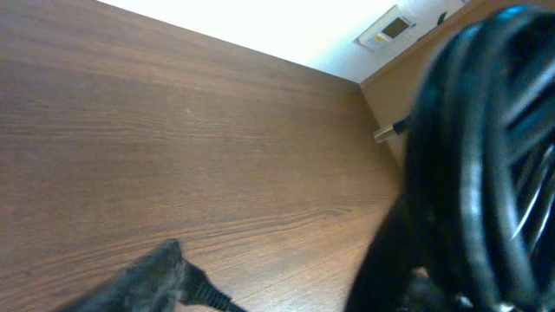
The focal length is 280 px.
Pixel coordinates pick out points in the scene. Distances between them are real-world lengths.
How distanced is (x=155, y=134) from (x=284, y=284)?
0.966ft

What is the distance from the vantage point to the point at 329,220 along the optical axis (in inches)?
22.34

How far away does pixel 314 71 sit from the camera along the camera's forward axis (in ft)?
2.725

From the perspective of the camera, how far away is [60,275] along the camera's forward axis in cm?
27.0

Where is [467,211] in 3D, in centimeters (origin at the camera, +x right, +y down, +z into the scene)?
(5.3, 1.5, 7.8)

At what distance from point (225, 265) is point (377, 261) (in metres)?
0.337

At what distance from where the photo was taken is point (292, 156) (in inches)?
23.06

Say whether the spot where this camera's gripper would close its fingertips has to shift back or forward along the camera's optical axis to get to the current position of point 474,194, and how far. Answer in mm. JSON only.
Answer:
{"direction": "back", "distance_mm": 17}

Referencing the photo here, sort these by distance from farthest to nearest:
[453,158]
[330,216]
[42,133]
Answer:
[330,216] → [42,133] → [453,158]

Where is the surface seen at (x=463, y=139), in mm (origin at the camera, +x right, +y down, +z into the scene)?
(53, -5, 80)

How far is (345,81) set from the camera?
37.54 inches

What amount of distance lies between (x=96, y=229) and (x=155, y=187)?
83 millimetres

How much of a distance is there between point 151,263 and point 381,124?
991 mm

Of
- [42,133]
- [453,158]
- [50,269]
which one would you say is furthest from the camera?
[42,133]

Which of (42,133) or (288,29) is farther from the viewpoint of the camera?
(288,29)

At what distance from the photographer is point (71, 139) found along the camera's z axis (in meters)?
0.331

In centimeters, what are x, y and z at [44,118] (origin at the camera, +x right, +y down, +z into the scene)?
(-27.1, -4.4, 32.3)

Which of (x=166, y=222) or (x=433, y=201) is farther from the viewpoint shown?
(x=166, y=222)

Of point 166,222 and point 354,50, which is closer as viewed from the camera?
point 166,222

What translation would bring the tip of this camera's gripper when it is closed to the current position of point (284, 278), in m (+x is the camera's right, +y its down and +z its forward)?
(0.012, 0.156, 0.341)

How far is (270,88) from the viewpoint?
644 mm

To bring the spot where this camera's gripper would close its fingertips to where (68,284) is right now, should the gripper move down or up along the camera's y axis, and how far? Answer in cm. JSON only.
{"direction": "down", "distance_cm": 9.1}

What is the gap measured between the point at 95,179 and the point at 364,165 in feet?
2.069

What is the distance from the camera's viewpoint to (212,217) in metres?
0.403

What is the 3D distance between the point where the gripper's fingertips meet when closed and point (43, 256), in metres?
0.291

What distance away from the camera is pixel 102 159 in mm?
344

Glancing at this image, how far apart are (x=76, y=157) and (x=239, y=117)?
27.5cm
